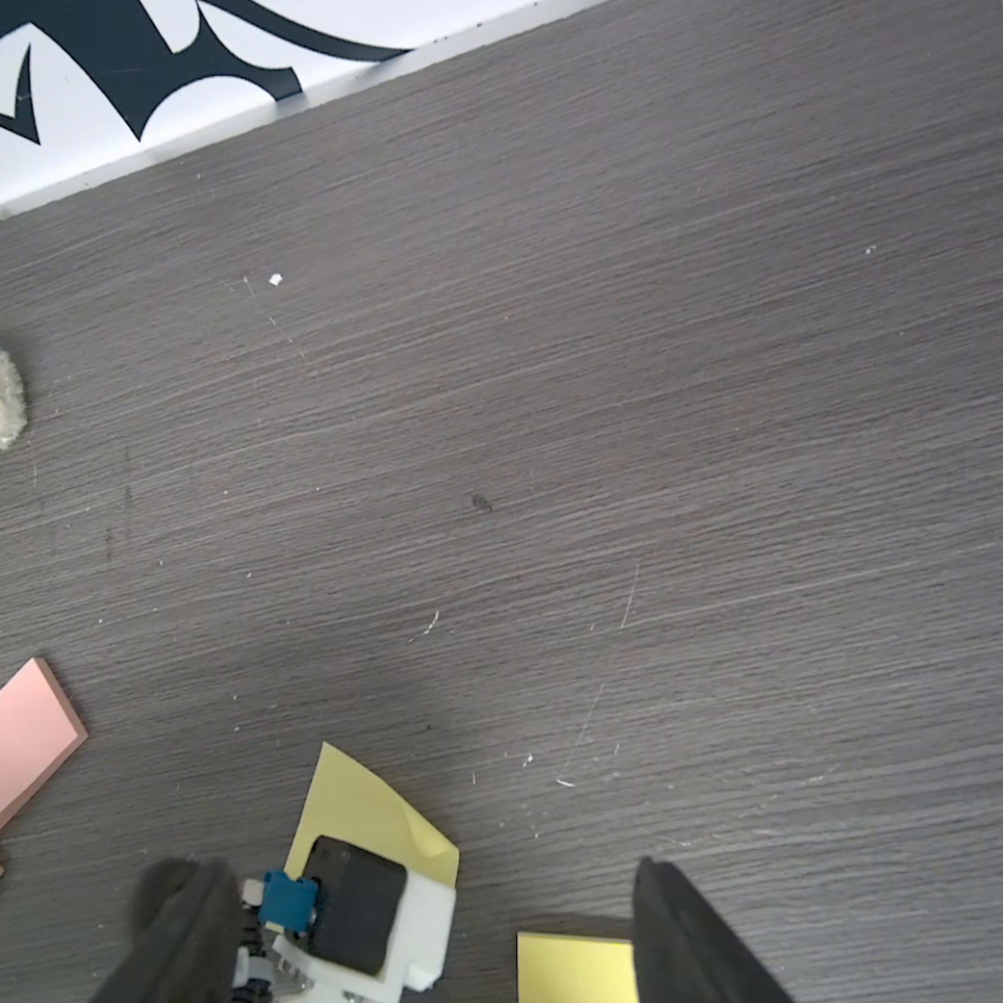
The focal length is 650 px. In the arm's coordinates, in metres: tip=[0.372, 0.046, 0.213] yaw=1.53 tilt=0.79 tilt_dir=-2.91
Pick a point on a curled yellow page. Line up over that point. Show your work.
Curled yellow page: pixel (362, 807)
Where the gripper would land: (568, 786)
Error right in the image ≈ -0.092 m
Error up in the image ≈ -0.011 m
Image right, in the arm's axes = (cos(yaw), sin(yaw)) = (cos(1.53), sin(1.53)) = (0.041, 0.999)
Image up, in the arm's axes = (-sin(yaw), cos(yaw)) = (-0.999, 0.041)
Move = error right × image right + error up × image up = -0.092 × (0.041, 0.999) + (-0.011) × (-0.999, 0.041) = (0.007, -0.092) m
New position = tip + move = (0.372, 0.046) + (0.007, -0.092) = (0.379, -0.046) m
Length of the move = √(0.007² + (-0.092)²) = 0.092 m
Lined up before moving (within 0.02 m)? 0.092 ≥ 0.02, so no
